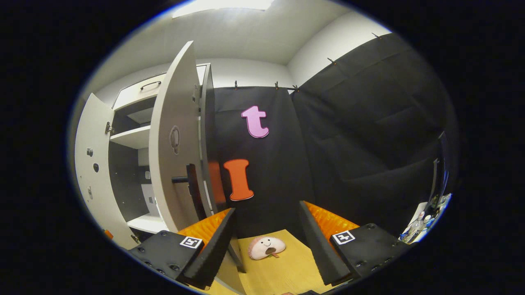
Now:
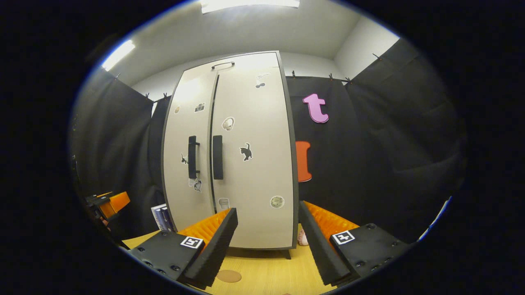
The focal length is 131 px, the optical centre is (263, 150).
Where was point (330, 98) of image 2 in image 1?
[272, 110]
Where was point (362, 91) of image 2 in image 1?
[309, 100]
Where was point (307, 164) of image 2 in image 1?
[247, 182]
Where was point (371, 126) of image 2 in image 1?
[317, 137]
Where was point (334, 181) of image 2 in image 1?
[279, 197]
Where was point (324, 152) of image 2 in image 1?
[264, 169]
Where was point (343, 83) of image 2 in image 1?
[290, 92]
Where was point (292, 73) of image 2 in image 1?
[234, 84]
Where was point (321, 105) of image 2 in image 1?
[261, 118]
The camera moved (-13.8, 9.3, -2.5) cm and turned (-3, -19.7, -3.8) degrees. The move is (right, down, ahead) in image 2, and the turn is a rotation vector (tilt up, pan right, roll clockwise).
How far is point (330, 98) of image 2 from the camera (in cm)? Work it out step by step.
Match in image 1: (272, 110)
Lens distortion: too large to triangulate
Estimated depth ≈ 94.8 cm
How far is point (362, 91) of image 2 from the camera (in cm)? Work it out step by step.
Match in image 1: (309, 100)
Lens distortion: too large to triangulate
Estimated depth ≈ 76.9 cm
